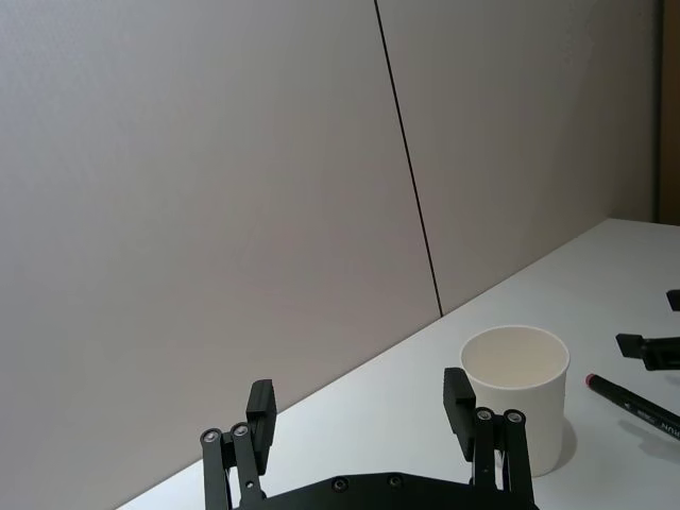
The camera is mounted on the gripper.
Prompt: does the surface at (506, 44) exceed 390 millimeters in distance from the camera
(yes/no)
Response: yes

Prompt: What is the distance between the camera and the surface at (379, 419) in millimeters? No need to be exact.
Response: roughly 483 millimeters

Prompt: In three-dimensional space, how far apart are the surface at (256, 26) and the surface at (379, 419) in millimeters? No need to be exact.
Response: roughly 453 millimeters

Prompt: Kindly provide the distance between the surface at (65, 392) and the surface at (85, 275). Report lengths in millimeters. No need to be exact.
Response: roughly 121 millimeters

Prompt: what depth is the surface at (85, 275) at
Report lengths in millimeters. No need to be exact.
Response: roughly 402 millimeters

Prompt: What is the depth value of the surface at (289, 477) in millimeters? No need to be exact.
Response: roughly 435 millimeters

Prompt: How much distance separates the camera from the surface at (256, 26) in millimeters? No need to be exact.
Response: roughly 436 millimeters

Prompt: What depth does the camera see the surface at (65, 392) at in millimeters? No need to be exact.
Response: roughly 413 millimeters

